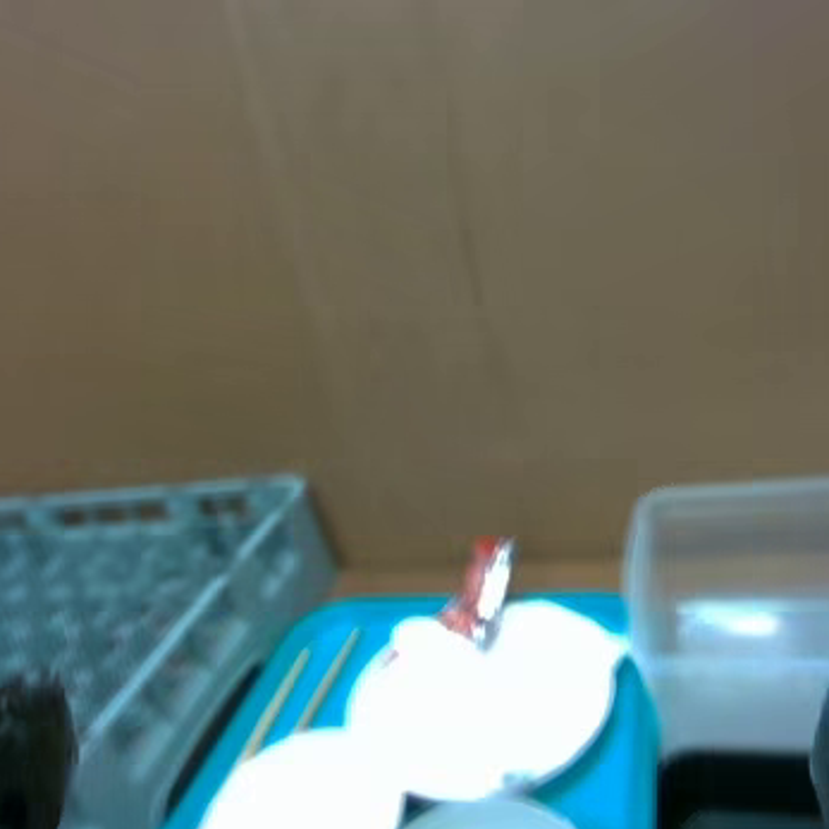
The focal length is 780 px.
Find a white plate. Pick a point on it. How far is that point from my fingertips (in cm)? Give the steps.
Where the fingertips would meet: pixel (438, 711), depth ≈ 9.5 cm
White plate: pixel (476, 720), depth ≈ 51.8 cm
Forward = object depth - fingertip depth = 51.8 - 9.5 = 42.3 cm
Right of the fingertips ≈ 2.5 cm
Down from the fingertips ≈ 16.1 cm
Distance = √(forward² + right² + down²) = √(42.3² + 2.5² + 16.1²) = 45.3 cm
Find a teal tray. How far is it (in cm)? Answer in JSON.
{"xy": [603, 791], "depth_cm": 46.2}
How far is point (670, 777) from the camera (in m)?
0.42
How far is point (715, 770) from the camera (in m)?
0.42
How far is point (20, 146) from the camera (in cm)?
67.8
